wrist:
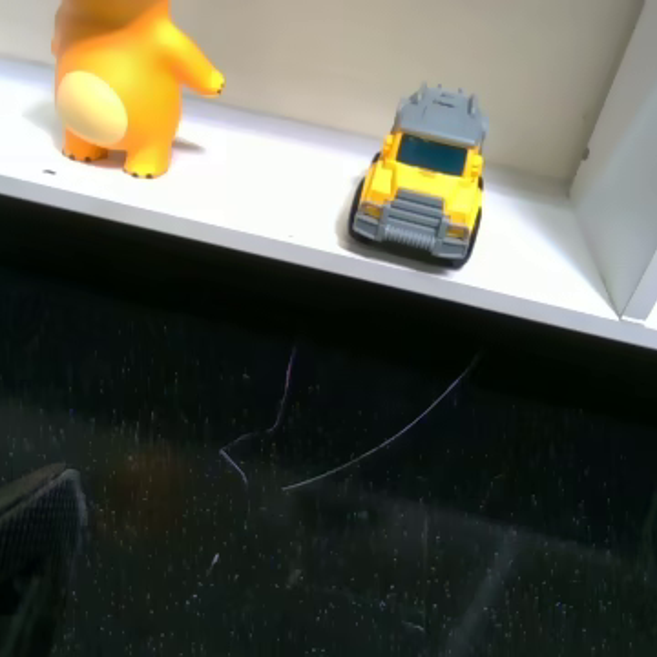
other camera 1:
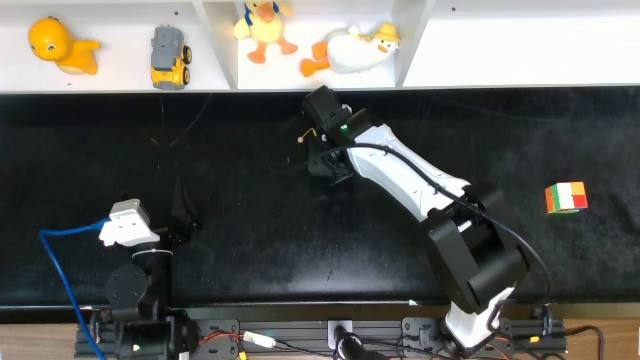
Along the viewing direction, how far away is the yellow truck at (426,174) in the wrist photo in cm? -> 27.7 cm
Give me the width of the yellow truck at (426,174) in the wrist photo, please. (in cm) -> 5.4 cm
